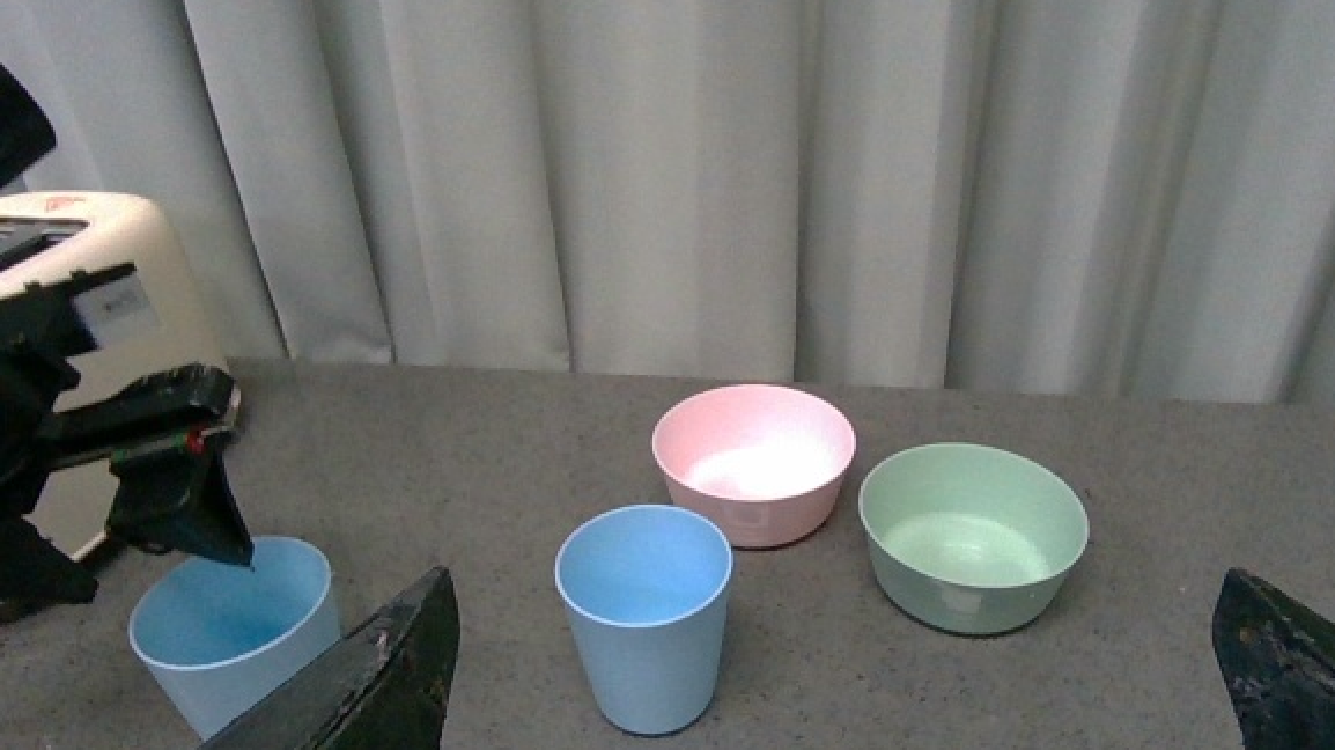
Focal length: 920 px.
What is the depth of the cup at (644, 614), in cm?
41.4
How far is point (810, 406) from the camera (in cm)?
59.2
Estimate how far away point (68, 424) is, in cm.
34.5
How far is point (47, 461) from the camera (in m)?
0.34
